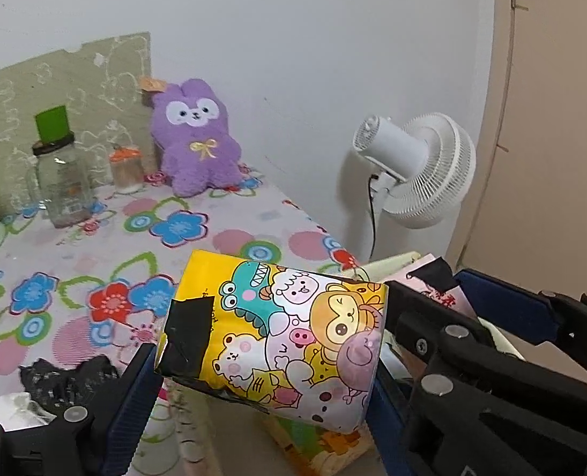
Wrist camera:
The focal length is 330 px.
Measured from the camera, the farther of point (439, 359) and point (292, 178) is point (292, 178).
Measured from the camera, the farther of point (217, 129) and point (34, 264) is point (217, 129).
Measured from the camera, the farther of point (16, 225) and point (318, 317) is point (16, 225).
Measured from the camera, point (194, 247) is 15.8 inches away.
